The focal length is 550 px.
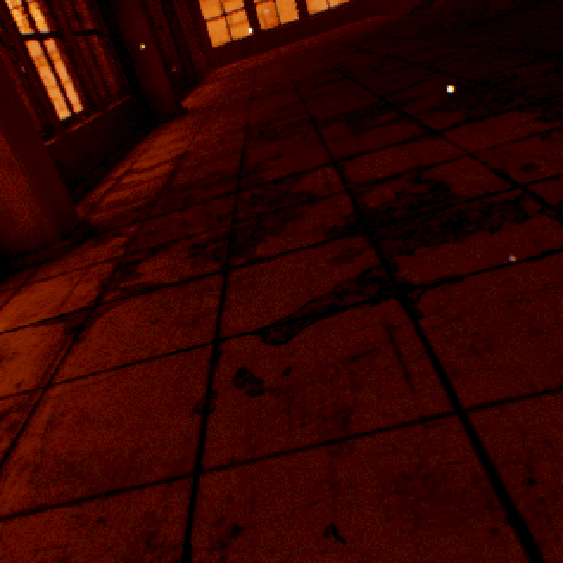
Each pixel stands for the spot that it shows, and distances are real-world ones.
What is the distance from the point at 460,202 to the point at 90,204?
2.92m

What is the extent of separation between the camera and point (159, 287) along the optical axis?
2188 mm

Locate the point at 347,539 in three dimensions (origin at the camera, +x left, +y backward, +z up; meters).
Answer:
(-0.11, -0.89, -0.43)

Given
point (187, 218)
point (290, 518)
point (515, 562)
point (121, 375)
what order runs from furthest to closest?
1. point (187, 218)
2. point (121, 375)
3. point (290, 518)
4. point (515, 562)

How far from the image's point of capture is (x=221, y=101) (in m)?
8.09

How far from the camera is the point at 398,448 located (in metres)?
1.05

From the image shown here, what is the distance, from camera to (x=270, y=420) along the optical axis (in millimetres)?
1233

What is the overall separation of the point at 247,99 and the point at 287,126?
292cm

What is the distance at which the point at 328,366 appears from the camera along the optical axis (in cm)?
136

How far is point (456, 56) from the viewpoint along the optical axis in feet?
17.5

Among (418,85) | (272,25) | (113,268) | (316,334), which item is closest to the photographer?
(316,334)

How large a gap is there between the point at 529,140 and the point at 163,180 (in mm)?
2547

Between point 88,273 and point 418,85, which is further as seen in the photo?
point 418,85

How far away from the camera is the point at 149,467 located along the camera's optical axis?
3.93ft

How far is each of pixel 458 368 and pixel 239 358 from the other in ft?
1.95

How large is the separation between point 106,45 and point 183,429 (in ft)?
22.5

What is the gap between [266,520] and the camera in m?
0.97

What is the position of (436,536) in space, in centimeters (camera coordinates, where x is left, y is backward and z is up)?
(-24, -85, -41)

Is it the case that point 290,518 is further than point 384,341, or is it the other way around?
point 384,341

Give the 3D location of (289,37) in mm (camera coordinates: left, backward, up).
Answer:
(-184, -16552, 6884)

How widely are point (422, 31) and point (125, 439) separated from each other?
330 inches

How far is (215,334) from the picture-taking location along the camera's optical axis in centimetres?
169

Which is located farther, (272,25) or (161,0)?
(272,25)
